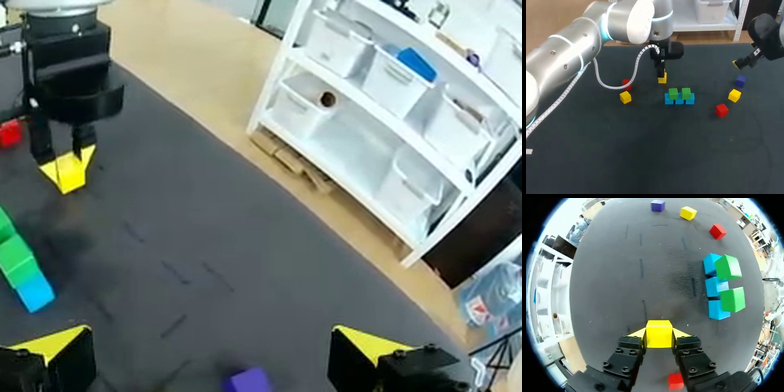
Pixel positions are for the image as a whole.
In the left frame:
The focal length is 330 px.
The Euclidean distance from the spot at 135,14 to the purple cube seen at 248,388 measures 3.19 meters.
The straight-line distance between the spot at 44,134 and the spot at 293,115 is 1.47 meters.
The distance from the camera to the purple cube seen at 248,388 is 0.24 meters.
